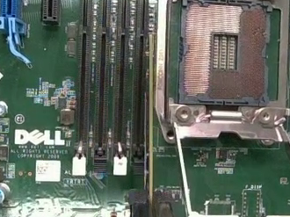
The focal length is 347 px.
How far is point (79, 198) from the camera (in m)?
0.189
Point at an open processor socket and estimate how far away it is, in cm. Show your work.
Position in the image: (223, 53)
Edges: (155, 103), (287, 83)
Size in the image = √((287 − 155)² + (103 − 83)²) = 134 px
Actual size ≈ 7.8 cm
Depth = focal length × actual size / size in the image = 347 × 7.8 / 134 = 20.2 cm
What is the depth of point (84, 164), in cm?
17.5
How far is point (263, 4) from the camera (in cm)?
19.3
